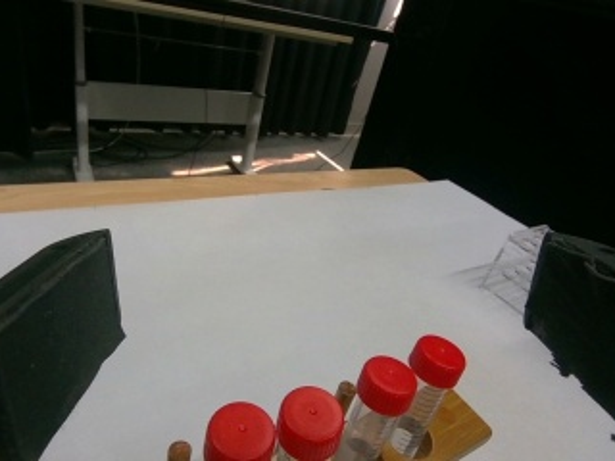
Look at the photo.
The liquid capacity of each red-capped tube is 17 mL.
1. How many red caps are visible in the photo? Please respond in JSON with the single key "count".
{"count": 4}
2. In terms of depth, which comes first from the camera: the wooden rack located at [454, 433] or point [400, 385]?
Point [400, 385].
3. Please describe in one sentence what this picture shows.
The picture shows clear tubes with red caps in a wooden holder on a white surface, framed by two dark gripper fingers, with a clear rack to the right and a table in front of dark curtains in the background.
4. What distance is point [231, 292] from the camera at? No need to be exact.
15 in.
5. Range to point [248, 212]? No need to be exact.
20 in.
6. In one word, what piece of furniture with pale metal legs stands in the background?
Table
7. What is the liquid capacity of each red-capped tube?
17 mL per tube
